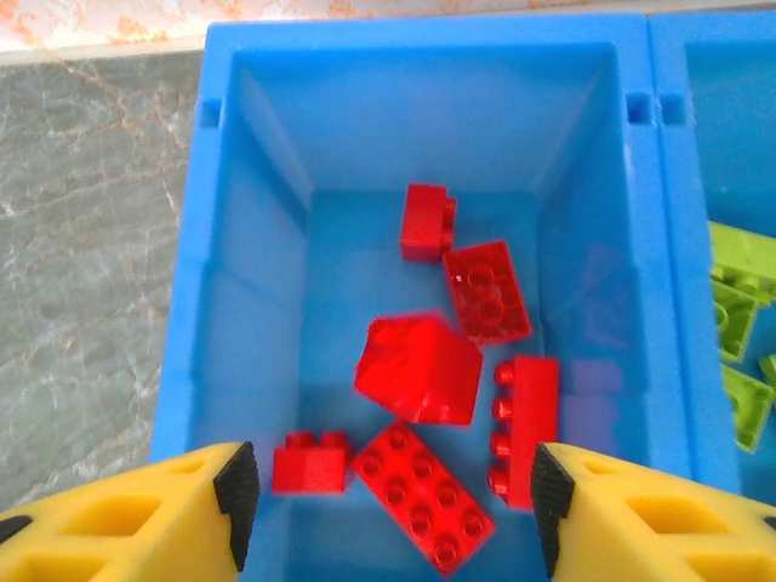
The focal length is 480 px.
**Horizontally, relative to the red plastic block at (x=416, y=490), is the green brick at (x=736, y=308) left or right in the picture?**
Right

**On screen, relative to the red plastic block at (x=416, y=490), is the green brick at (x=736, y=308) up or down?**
Up

